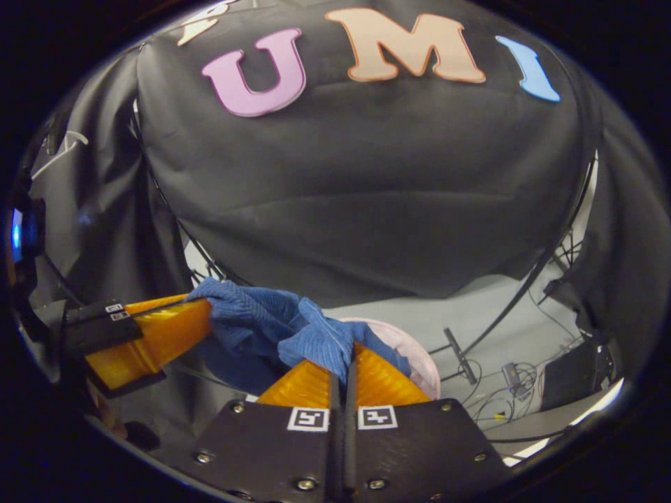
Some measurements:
From where the camera sits, does the grey floor at x=493, y=307 lie nearer than pixel x=388, y=217?
No.
please estimate depth for pixel x=237, y=275
I need it in centimeters.
Approx. 105.8cm.
What's the camera depth reading for pixel x=521, y=223? I need it in centimeters.
Approx. 62.0cm.
